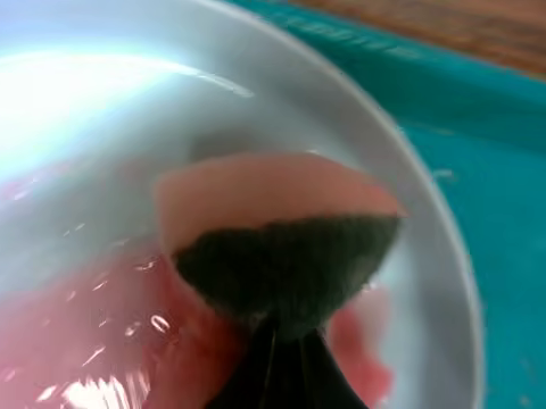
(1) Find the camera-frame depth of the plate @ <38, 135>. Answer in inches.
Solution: 3.7 inches
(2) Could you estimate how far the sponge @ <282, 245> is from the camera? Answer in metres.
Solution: 0.098 metres
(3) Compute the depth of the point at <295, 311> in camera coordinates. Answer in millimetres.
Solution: 94 millimetres
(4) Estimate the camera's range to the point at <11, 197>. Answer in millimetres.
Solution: 95 millimetres
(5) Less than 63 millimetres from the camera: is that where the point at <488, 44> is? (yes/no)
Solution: No
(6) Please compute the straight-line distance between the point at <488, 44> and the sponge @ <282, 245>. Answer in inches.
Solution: 3.3 inches
